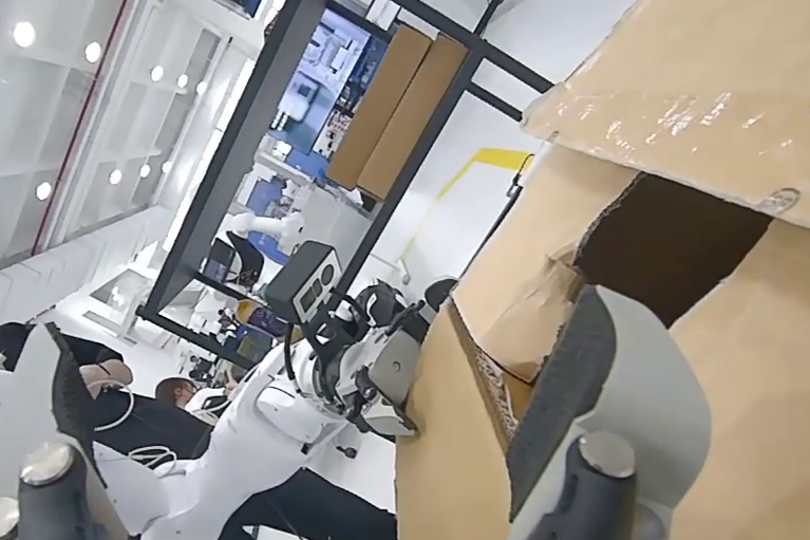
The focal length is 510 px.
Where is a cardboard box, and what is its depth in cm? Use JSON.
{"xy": [408, 48], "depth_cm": 92.6}
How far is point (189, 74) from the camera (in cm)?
583.3
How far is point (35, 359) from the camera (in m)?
0.10
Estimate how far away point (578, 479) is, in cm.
7.5
